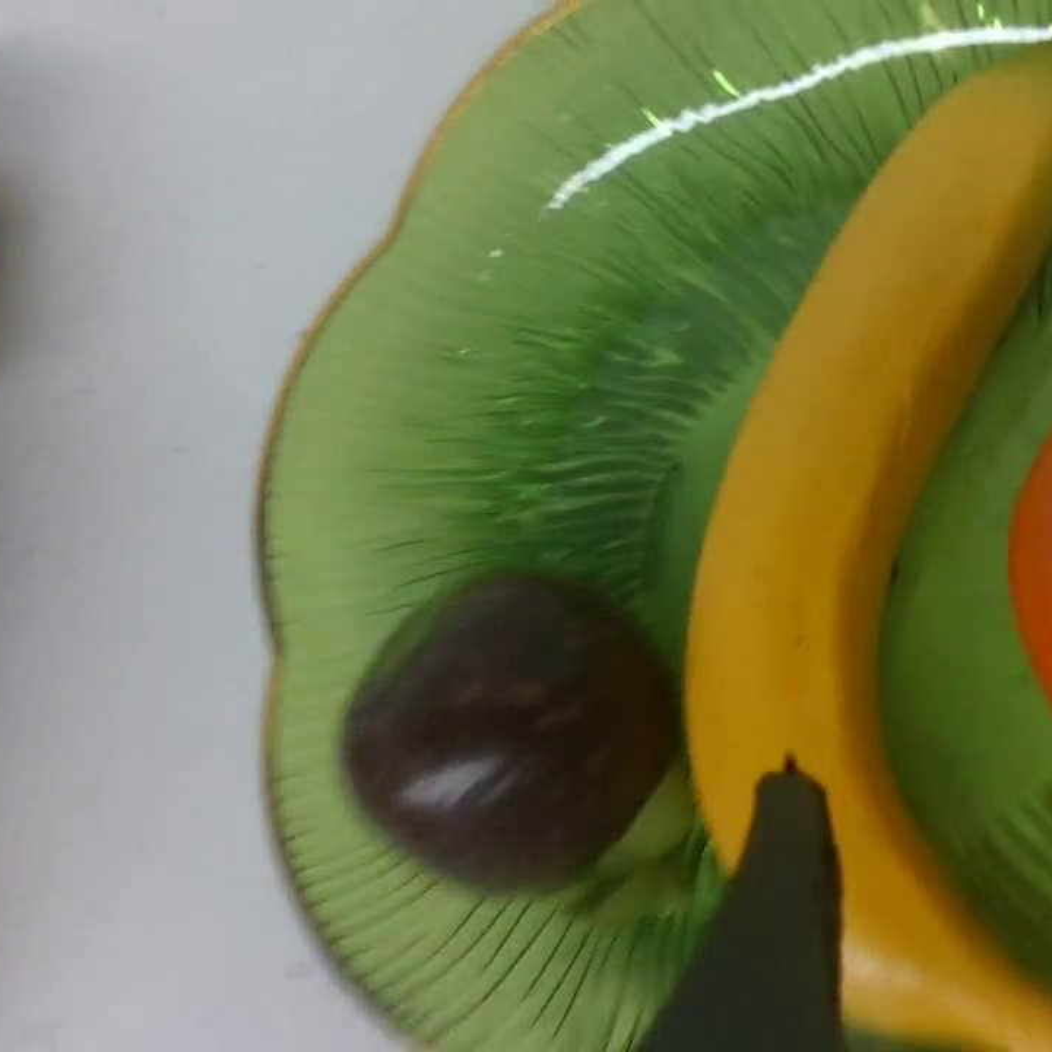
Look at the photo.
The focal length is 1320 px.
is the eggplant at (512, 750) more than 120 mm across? no
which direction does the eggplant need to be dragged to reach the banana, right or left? right
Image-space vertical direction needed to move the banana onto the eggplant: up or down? down
